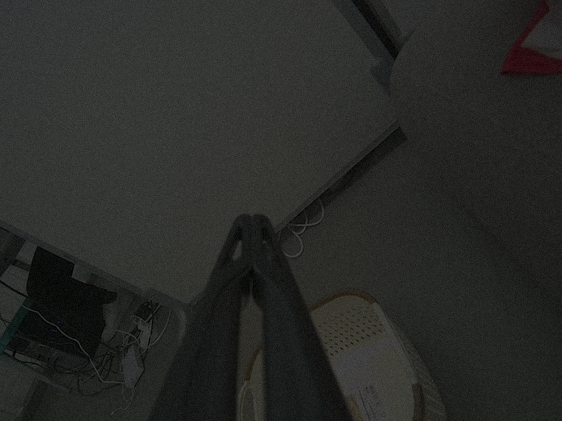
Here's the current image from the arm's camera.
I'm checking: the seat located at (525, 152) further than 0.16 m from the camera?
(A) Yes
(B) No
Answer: (A)
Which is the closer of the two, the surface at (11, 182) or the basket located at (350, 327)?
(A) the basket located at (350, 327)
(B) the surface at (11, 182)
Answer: (A)
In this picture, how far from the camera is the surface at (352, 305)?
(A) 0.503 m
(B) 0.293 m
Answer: (A)
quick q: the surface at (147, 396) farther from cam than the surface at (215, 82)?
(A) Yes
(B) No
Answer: (A)
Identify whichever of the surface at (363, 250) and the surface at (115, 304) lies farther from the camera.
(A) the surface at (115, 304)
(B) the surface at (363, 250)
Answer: (A)
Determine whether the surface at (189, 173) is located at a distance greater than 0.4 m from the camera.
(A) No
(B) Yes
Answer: (B)
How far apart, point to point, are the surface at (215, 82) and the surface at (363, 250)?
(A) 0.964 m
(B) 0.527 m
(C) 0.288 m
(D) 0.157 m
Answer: (B)
